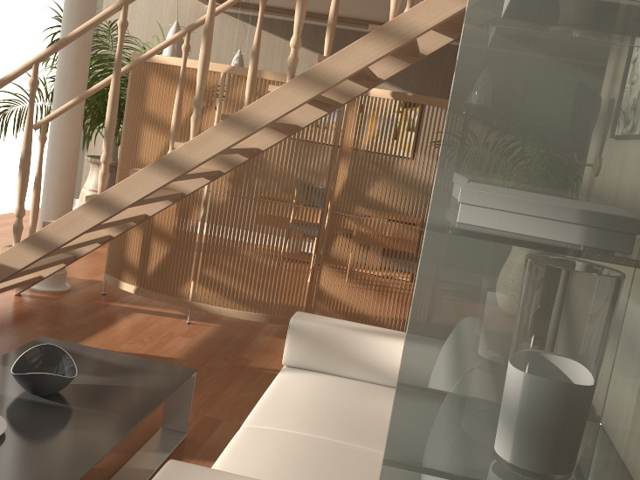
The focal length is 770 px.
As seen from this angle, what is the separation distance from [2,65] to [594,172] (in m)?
7.23

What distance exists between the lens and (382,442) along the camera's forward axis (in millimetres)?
2544

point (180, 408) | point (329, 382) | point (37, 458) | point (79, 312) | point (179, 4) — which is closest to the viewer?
point (37, 458)

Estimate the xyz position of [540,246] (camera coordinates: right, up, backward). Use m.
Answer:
(0.27, -0.01, -0.96)

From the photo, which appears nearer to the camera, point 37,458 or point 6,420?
point 37,458

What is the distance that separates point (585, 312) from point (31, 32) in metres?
7.64

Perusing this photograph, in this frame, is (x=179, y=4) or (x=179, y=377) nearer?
(x=179, y=377)

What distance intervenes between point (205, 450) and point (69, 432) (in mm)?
829

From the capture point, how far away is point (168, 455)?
305 cm

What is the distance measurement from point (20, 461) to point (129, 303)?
300cm

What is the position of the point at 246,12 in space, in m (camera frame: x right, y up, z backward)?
(-0.76, 2.37, -8.05)

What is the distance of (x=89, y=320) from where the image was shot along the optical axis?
4.66 meters

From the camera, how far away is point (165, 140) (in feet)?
16.0

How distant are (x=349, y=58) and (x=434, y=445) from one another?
2.71 meters

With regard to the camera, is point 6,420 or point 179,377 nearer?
point 6,420

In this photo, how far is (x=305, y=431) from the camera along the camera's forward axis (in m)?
2.53

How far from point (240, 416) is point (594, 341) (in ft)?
9.19

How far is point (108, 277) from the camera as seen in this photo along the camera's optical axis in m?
5.22

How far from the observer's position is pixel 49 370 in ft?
9.31

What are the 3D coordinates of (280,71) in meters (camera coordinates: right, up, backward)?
(-0.41, 1.77, -8.10)

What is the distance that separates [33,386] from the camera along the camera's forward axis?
103 inches

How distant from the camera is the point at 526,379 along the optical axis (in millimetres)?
984

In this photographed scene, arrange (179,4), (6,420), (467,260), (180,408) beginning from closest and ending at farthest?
1. (467,260)
2. (6,420)
3. (180,408)
4. (179,4)
